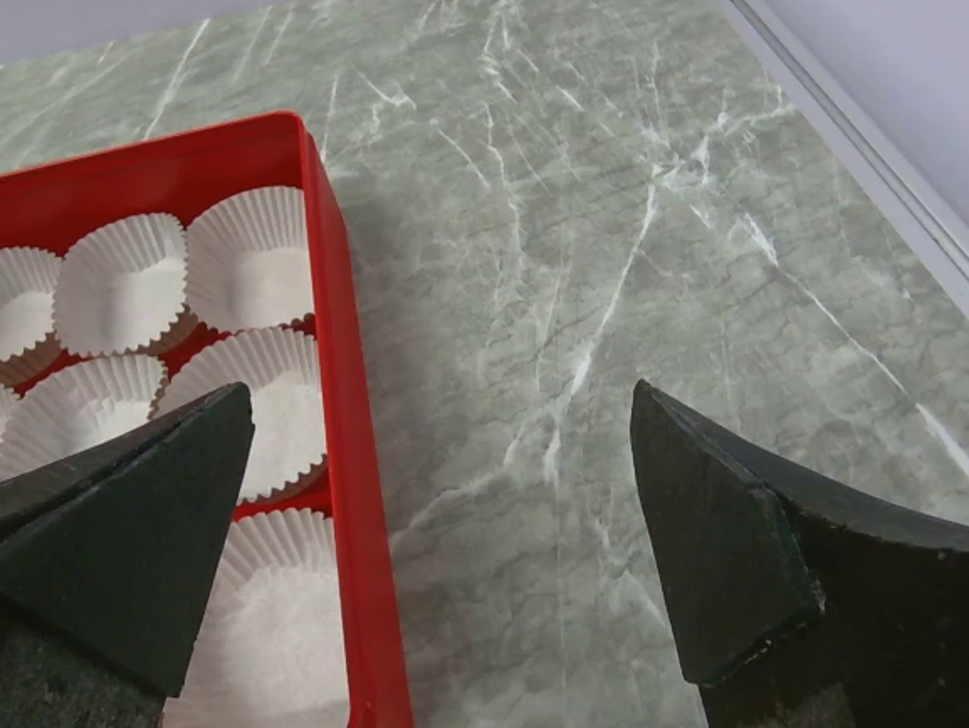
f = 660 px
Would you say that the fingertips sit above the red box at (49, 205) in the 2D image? No.
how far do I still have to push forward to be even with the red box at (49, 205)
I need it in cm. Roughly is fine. About 15 cm along the axis.
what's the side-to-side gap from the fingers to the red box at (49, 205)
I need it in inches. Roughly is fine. 7 in left to line up with the red box at (49, 205).
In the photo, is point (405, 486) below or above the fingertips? Point (405, 486) appears below the fingertips in the photo.
